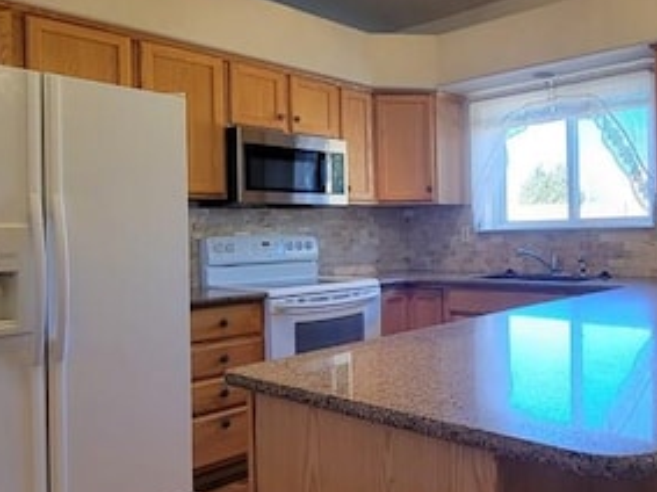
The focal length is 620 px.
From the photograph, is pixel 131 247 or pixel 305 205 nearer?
pixel 131 247

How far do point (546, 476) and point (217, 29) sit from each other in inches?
117

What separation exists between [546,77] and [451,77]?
1.97 feet

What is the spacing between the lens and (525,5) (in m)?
3.78

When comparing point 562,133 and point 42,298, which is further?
point 562,133

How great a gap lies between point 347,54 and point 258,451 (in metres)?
3.05

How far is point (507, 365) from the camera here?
119 cm

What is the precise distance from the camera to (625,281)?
305 centimetres

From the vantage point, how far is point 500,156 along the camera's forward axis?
4.01m

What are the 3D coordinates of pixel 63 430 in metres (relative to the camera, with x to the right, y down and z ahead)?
(-0.87, 0.63, 2.42)

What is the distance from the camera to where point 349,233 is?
436cm

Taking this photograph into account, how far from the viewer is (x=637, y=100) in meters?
3.25

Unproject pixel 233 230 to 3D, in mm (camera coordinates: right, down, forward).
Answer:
(-504, -91, 3822)

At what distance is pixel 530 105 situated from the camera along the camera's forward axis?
3785 millimetres

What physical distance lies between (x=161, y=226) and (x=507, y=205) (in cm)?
227

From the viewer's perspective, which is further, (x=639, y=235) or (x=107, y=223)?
(x=639, y=235)

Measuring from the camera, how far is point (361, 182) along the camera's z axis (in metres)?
4.03

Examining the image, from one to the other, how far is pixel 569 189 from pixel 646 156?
532mm

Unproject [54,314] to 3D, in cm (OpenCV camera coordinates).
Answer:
(-88, 23, 237)

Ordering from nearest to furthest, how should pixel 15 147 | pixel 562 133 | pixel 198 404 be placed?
1. pixel 15 147
2. pixel 198 404
3. pixel 562 133

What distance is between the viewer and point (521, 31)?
135 inches

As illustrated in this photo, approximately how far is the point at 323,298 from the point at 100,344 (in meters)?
1.12

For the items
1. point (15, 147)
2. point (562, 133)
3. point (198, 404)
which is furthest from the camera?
point (562, 133)
